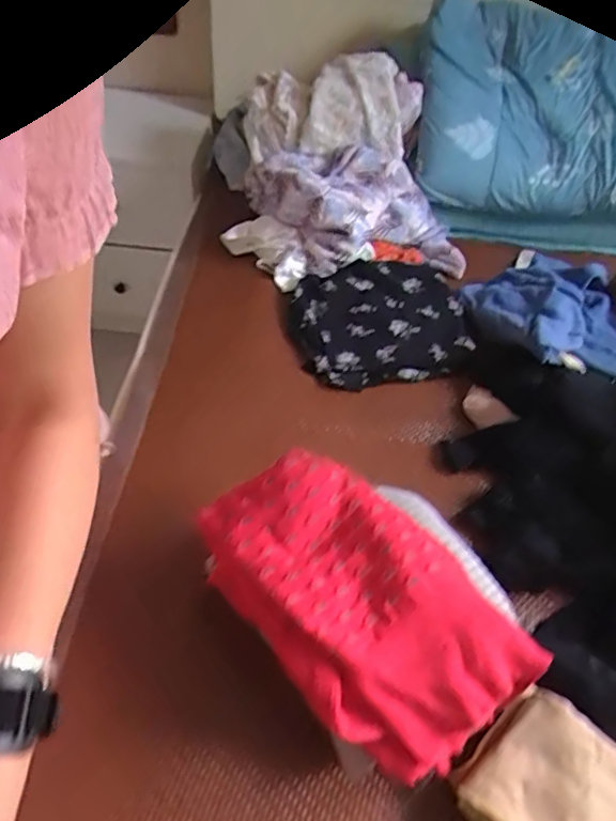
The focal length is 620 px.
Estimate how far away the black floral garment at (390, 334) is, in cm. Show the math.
Edge pixels: (285, 326), (465, 326)
True size ≈ 27.6 cm
Apparent size = 465 − 285 = 180 px
Depth = focal length × true size ÷ apparent size = 620 × 27.6 ÷ 180 = 95.1 cm
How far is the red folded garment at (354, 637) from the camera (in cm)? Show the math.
Edge pixels: (230, 489), (451, 768)
True size ≈ 32.9 cm
Apparent size = √((451 − 230)² + (768 − 489)²) = 356 px
Depth = focal length × true size ÷ apparent size = 620 × 32.9 ÷ 356 = 57.3 cm
